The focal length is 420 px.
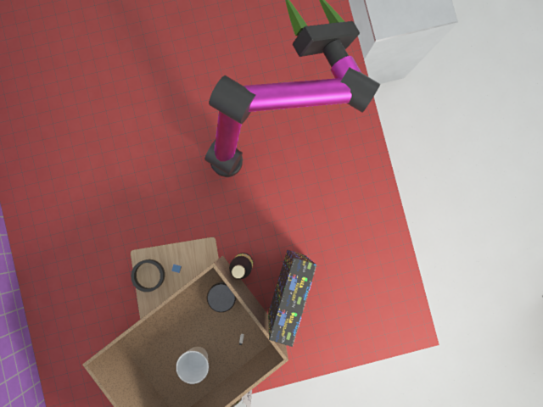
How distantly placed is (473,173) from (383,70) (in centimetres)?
64.0

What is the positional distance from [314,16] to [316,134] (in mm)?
367

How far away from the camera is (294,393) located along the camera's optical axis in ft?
6.031

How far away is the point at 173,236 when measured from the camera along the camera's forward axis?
1244 mm

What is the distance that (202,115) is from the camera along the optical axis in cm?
126.1

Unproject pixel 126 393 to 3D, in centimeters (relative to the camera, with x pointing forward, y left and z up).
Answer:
(107.5, 37.5, -49.1)

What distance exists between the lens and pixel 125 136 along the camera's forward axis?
1255 millimetres

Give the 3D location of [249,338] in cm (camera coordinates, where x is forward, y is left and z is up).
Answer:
(122.9, 6.7, -40.0)

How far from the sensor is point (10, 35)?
1263 mm

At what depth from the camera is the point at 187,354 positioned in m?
1.207

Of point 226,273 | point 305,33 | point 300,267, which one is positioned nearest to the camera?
point 305,33

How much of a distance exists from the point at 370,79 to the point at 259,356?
0.805 m

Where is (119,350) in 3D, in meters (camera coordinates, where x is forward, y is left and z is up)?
(1.186, 0.435, -0.420)

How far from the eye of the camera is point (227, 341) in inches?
48.34

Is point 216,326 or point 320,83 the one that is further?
point 216,326

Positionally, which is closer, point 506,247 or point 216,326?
point 216,326

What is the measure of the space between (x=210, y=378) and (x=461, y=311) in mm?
1219

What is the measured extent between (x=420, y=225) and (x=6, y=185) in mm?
1607

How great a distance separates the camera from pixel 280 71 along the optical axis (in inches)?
50.04

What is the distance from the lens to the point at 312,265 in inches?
37.91

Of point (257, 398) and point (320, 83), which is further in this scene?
point (257, 398)

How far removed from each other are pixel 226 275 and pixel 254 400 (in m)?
1.035

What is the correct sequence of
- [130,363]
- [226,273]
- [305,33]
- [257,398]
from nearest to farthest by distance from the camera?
[305,33] < [226,273] < [130,363] < [257,398]
